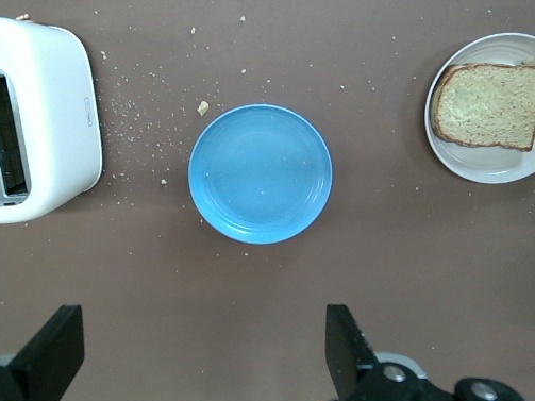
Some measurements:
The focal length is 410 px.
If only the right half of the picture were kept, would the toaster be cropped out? yes
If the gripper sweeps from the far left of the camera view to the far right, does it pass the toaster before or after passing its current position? before
